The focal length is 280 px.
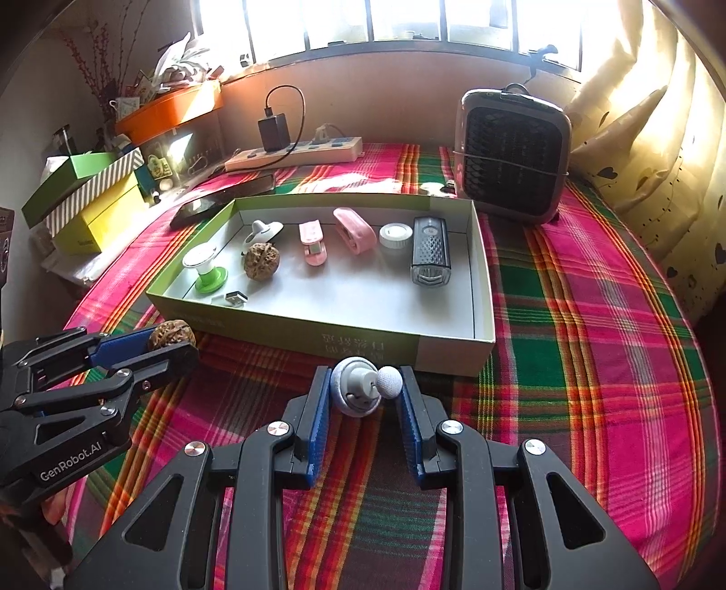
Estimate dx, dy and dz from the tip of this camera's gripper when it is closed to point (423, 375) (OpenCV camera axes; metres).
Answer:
(0.035, 0.004, 0.025)

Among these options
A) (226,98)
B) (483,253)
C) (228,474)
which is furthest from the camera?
(226,98)

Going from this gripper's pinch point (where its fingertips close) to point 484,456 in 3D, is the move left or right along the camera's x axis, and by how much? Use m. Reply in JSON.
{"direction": "right", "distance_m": 0.034}

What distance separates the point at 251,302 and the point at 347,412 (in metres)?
0.131

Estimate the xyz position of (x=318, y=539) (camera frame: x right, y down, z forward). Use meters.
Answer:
(-0.020, 0.111, 0.097)

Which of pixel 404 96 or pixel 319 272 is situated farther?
pixel 404 96

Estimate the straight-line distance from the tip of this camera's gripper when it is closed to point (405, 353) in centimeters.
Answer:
2.6

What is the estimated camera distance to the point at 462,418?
5.26 inches

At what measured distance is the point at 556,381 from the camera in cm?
13.8

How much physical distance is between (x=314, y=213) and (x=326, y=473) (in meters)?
0.224

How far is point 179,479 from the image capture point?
53 mm

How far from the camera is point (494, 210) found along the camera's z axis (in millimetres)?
255

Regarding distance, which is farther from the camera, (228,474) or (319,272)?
(319,272)

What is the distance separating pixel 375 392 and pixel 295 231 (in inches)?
8.00

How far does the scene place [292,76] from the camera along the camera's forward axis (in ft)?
1.432

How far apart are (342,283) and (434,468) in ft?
0.518

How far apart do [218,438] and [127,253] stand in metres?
0.355

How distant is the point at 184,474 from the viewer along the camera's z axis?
5.3 centimetres

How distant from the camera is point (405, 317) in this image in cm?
18.2

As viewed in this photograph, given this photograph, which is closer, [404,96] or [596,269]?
[596,269]

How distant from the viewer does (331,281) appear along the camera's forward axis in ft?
0.695

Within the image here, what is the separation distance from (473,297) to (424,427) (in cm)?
12.7

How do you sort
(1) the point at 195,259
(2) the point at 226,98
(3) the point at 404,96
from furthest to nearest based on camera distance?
(2) the point at 226,98
(3) the point at 404,96
(1) the point at 195,259

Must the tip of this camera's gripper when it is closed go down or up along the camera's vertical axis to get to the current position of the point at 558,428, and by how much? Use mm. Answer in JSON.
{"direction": "down", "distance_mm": 34}

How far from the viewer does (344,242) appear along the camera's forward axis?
0.244m

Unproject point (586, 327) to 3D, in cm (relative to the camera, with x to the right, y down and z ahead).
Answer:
(16.9, 1.7, 15.9)

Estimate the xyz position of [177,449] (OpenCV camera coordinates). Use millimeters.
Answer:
(-113, 89, 128)
